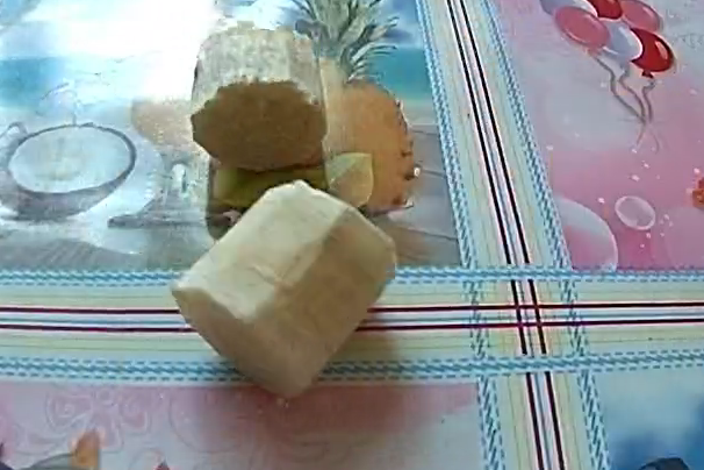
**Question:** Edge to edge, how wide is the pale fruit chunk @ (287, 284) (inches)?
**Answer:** About 1.2 inches across.

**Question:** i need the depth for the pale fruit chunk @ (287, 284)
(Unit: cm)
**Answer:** 10.5 centimeters, roughly.

